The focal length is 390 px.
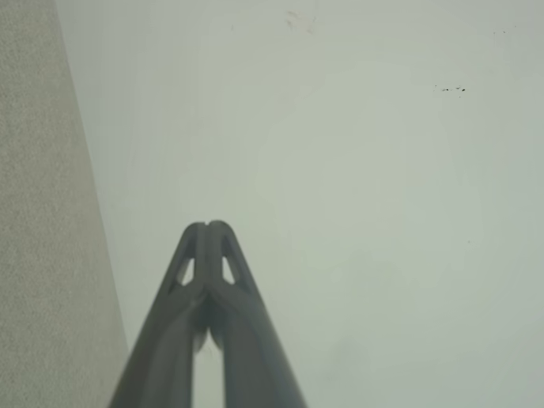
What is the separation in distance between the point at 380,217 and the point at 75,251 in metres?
0.473

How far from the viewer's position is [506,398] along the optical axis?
813 mm

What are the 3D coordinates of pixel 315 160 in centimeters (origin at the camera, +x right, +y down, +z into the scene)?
(6.4, -6.4, 59.8)

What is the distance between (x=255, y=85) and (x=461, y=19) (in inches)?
11.01

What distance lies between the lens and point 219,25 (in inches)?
20.08

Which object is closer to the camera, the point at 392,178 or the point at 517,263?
the point at 392,178

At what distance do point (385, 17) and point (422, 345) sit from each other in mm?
571

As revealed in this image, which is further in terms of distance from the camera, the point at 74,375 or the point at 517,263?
the point at 517,263

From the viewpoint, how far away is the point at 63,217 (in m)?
0.286

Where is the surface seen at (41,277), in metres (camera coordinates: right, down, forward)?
(-0.163, 0.052, 0.255)

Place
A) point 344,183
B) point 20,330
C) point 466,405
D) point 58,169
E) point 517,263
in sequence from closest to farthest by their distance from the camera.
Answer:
point 20,330 → point 58,169 → point 344,183 → point 517,263 → point 466,405

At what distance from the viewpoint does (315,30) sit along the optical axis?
52.5 cm

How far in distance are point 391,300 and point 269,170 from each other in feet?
1.076

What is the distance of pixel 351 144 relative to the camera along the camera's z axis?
0.592m

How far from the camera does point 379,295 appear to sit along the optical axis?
704 mm

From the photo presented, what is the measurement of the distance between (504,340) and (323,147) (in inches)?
20.01

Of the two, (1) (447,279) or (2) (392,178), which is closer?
(2) (392,178)

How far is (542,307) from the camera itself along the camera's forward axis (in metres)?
0.724

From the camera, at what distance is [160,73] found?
53.0 centimetres

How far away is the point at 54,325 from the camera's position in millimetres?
273

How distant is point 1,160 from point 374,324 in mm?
672

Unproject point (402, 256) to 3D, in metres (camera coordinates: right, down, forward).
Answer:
(0.213, 0.088, 0.675)

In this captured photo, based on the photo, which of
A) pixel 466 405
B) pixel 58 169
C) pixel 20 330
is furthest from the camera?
pixel 466 405
